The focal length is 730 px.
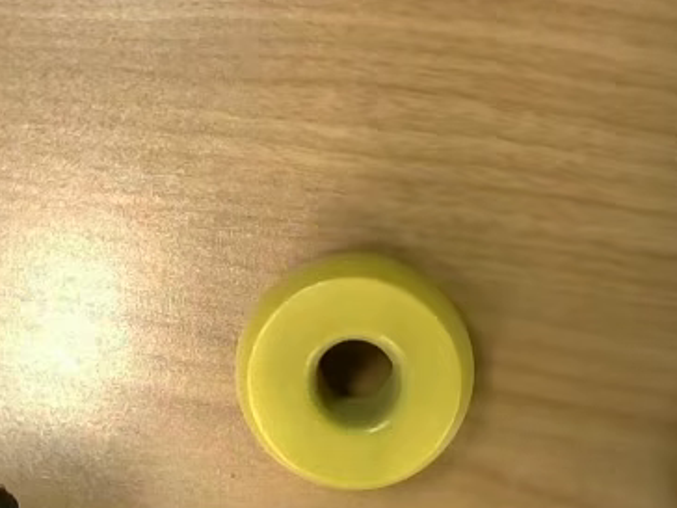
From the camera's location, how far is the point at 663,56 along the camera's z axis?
15.1 centimetres

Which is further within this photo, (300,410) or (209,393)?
(209,393)

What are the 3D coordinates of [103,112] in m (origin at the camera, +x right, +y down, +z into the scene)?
(-0.051, -0.031, 0.160)

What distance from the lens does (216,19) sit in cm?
15.6

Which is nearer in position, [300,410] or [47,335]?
[300,410]

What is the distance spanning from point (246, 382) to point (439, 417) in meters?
0.039

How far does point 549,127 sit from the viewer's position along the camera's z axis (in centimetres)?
15.4

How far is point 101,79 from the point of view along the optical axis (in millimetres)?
159

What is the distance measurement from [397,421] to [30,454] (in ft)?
0.290

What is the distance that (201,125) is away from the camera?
0.521 ft

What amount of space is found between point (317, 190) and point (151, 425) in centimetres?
6.6

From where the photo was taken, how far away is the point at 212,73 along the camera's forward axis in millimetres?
158

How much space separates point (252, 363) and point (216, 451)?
35mm

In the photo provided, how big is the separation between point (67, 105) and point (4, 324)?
5.2 cm

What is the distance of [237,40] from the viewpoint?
0.156 metres

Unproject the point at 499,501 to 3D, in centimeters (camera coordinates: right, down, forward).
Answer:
(3.7, 5.7, 16.4)

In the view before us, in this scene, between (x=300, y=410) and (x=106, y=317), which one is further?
(x=106, y=317)

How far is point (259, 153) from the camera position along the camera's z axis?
15.9 centimetres

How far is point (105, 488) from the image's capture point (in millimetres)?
169

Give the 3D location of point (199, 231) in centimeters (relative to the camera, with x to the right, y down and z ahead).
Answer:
(-3.0, -0.5, 16.1)
